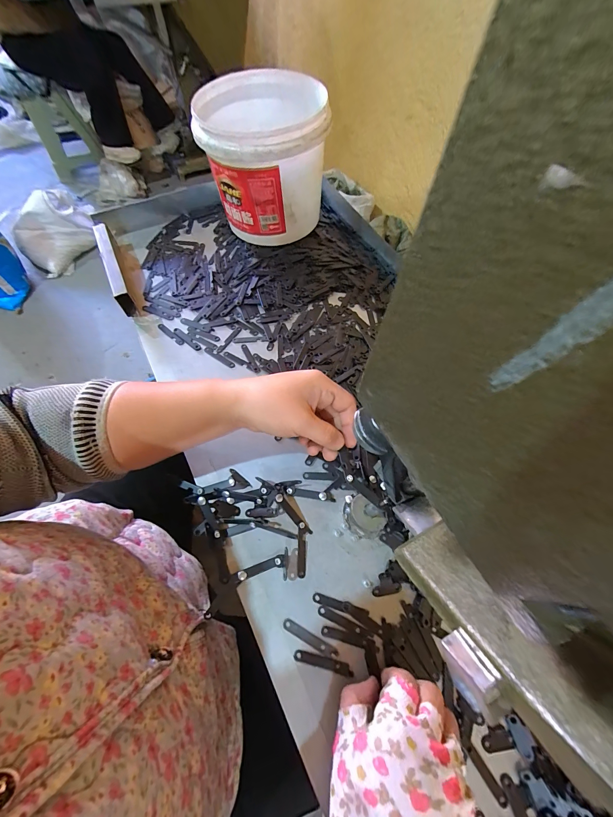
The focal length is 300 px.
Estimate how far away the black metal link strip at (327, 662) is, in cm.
27.1
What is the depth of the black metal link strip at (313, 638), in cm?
27.7
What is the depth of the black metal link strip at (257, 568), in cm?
30.1
